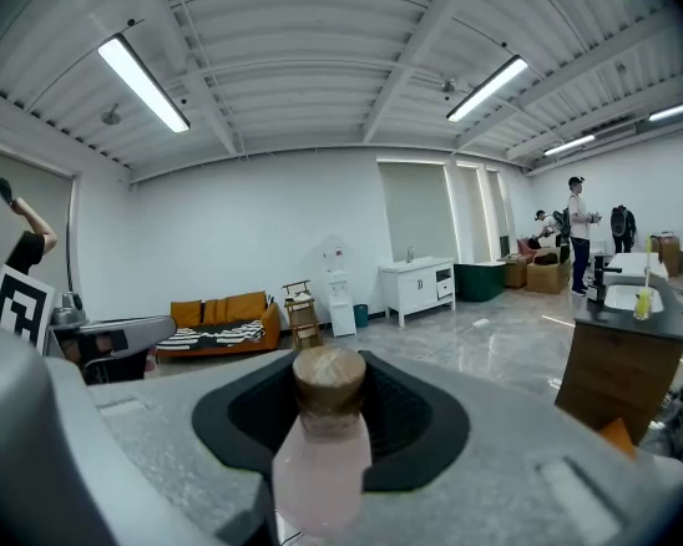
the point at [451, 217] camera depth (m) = 3.165
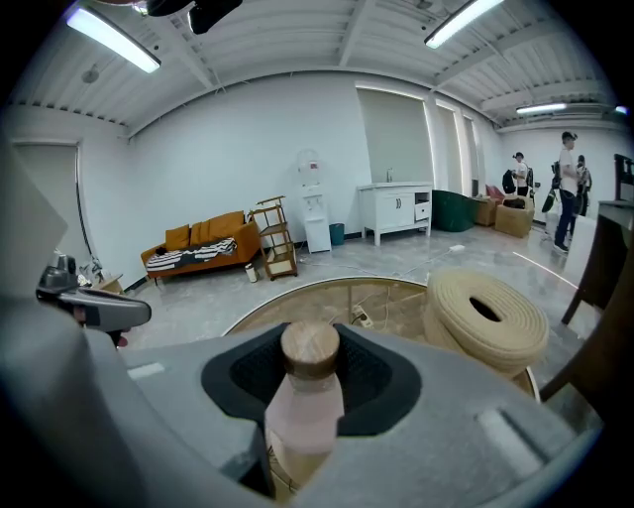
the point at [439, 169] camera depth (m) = 2.148
